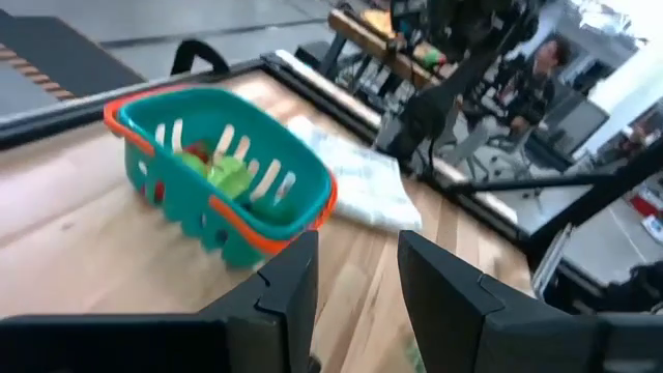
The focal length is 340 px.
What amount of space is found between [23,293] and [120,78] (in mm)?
1981

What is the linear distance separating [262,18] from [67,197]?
153.48 inches

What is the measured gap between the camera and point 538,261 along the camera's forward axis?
0.717 metres

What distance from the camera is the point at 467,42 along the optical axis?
44.2 cm

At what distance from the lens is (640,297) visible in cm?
72.4

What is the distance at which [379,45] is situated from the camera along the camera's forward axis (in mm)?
1685

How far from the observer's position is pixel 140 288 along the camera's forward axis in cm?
30.8

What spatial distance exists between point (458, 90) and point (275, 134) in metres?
0.423

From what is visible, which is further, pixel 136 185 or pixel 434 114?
pixel 434 114

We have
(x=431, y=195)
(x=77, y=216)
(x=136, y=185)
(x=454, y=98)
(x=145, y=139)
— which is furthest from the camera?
(x=431, y=195)

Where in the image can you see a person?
(539,72)

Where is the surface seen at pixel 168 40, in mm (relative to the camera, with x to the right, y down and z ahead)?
(-1187, -1070, 2388)

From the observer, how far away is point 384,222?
0.540 meters

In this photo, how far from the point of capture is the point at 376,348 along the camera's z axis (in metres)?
0.386

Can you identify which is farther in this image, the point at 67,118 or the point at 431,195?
the point at 431,195

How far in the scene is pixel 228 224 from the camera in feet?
1.034

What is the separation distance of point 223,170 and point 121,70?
6.421ft

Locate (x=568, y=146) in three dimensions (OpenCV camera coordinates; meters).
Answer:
(2.341, -0.432, 3.317)
